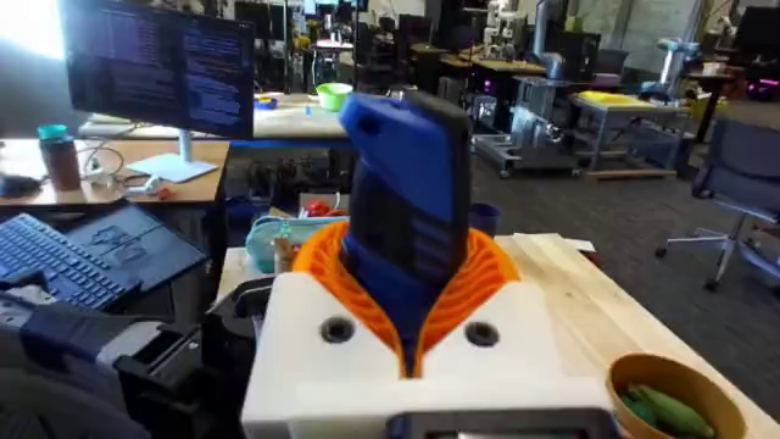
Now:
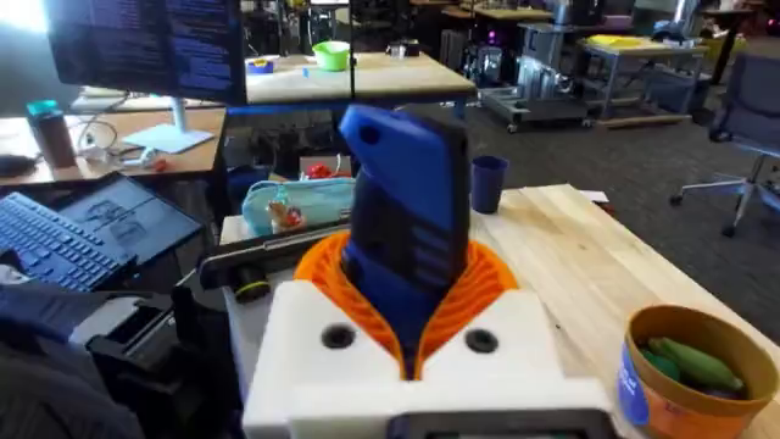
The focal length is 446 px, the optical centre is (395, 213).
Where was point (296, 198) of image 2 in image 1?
[298, 234]
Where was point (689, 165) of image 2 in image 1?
[673, 219]
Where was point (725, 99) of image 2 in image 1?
[707, 159]
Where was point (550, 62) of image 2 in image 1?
[542, 114]
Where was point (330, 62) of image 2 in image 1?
[332, 102]
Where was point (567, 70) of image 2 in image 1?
[558, 121]
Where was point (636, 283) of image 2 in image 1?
[618, 332]
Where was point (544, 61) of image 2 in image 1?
[536, 112]
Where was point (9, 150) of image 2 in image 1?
[16, 171]
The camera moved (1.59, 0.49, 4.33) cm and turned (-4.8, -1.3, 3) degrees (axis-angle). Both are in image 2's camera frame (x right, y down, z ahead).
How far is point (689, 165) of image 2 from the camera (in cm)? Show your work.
Match in image 1: (673, 219)
Lens distortion: small
Without the rotation = (673, 219) rotated by (4.8, 1.3, -3) degrees = (687, 166)
Shift in x = 687 - 689 = -2 px, too small to triangulate
Depth ≈ 361.3 cm
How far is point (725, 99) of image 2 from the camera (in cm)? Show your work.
Match in image 1: (707, 159)
Lens distortion: small
Without the rotation = (707, 159) rotated by (4.8, 1.3, -3) degrees = (723, 102)
Shift in y = 102 - 99 = 3 px, too small to triangulate
Depth ≈ 256.3 cm
